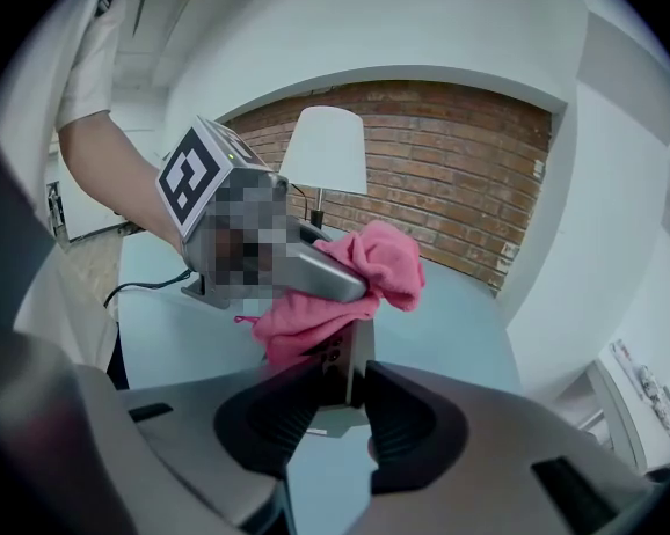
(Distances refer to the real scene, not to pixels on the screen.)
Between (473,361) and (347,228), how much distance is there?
2.253 feet

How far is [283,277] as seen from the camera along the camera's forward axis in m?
0.119

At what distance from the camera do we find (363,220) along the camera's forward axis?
73.9 centimetres

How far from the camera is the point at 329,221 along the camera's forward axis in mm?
836

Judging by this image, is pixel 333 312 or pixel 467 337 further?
pixel 467 337

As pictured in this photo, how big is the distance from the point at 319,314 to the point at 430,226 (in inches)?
24.34

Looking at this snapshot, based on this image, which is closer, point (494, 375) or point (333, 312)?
point (333, 312)

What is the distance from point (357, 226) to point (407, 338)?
577 millimetres

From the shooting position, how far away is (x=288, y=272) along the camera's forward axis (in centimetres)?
11.8

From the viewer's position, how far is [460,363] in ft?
0.748

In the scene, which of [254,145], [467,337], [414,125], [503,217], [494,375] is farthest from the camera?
[254,145]

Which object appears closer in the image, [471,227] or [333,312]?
[333,312]

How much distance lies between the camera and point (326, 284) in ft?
0.398

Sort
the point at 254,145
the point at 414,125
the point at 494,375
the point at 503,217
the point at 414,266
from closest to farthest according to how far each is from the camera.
the point at 414,266
the point at 494,375
the point at 503,217
the point at 414,125
the point at 254,145

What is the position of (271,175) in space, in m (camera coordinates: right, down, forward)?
(-0.056, -0.081, 0.140)

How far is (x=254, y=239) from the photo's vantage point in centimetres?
10.9

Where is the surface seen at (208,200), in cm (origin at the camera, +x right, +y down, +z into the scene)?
(-7.9, -4.2, 9.3)

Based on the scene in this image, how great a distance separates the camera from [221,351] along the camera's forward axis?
209mm

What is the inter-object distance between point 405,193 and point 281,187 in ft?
1.951

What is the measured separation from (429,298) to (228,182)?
0.442 metres

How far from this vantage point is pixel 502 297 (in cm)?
45.4

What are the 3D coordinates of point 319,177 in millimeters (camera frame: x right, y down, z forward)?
(-31, -170, 311)

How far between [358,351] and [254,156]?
182mm
